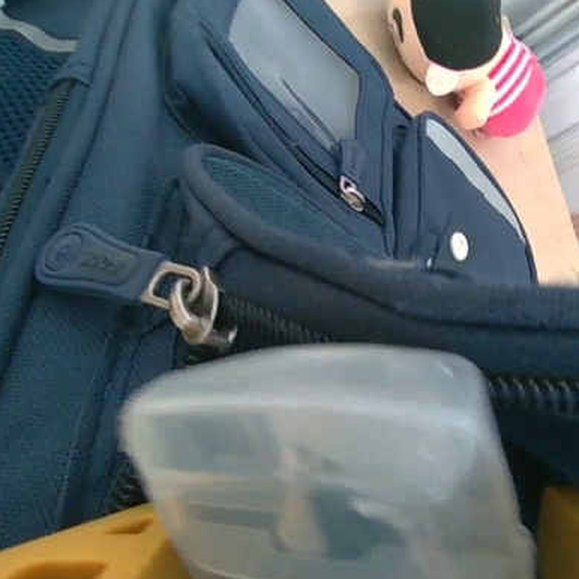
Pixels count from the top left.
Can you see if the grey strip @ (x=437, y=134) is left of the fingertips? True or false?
false
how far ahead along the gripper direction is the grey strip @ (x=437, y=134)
26.4 centimeters
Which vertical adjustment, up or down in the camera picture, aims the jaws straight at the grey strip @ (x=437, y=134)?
up
